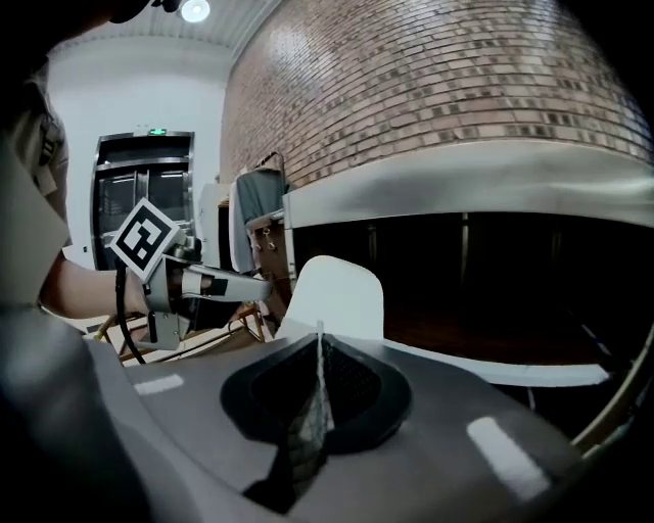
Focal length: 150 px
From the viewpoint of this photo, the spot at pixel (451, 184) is 13.5 centimeters away.
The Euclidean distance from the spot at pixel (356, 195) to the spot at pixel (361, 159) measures 65.1 centimeters.
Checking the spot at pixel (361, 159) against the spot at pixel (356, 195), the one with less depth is the spot at pixel (356, 195).
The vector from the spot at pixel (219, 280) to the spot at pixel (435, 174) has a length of 27.3 centimeters.
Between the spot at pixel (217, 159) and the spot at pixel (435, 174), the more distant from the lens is the spot at pixel (217, 159).
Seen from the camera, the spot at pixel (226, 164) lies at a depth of 217.5 centimeters.
